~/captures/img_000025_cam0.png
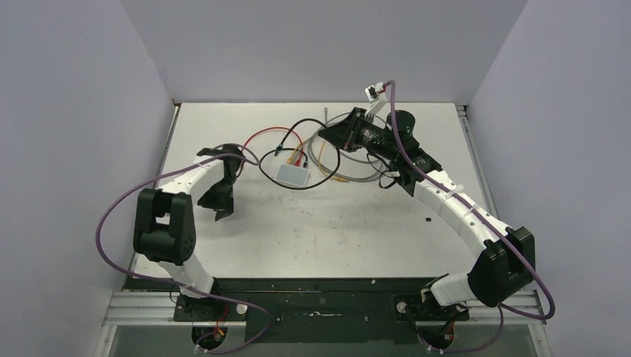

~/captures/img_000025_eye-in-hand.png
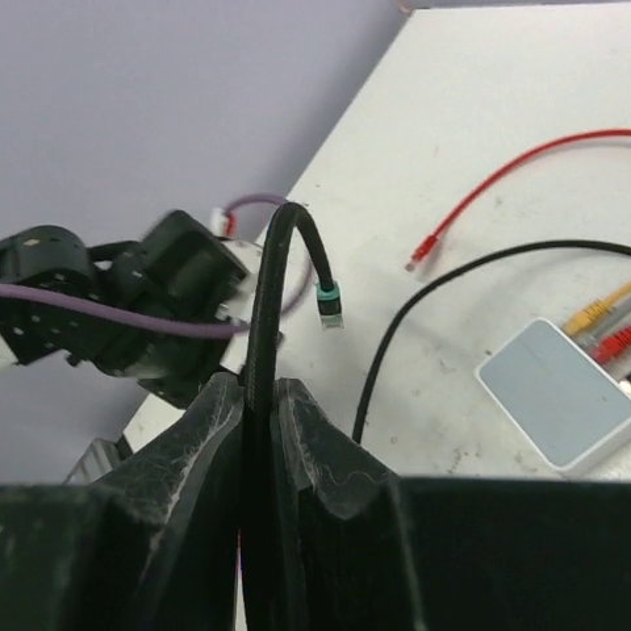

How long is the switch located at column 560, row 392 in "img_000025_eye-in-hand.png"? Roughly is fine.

0.10 m.

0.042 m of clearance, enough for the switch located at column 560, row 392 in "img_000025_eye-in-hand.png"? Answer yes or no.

No.

